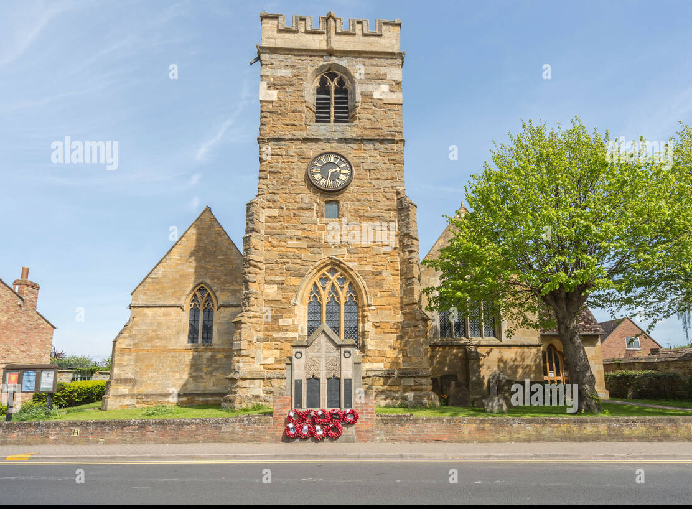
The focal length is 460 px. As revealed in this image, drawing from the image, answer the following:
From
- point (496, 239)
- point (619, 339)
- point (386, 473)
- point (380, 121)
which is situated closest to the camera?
point (386, 473)

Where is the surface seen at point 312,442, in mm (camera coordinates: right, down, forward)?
(-962, 5360, 12953)

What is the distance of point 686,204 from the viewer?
636 inches

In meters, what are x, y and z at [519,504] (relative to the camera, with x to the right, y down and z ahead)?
(2.57, 3.71, 6.64)

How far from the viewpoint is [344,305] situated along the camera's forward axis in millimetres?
20176

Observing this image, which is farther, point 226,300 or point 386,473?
point 226,300

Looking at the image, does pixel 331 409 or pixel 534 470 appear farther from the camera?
pixel 331 409

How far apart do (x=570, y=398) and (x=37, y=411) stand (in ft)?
65.5

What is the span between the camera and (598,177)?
17190mm

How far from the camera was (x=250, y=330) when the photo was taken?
62.6 feet

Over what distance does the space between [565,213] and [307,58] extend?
14759 millimetres

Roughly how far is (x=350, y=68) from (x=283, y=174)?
21.9 feet

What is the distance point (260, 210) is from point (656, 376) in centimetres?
2475

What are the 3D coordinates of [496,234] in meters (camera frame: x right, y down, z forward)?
(5.99, -0.80, 17.99)

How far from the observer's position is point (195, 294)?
947 inches

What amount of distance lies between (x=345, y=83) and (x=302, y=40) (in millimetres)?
3001

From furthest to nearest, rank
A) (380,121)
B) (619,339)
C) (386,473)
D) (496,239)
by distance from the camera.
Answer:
(619,339), (380,121), (496,239), (386,473)

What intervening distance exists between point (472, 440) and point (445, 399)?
31.2 feet

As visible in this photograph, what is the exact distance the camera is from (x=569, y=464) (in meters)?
10.1

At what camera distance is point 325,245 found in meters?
20.7

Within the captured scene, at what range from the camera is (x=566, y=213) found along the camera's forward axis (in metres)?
16.4

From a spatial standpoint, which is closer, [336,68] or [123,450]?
[123,450]
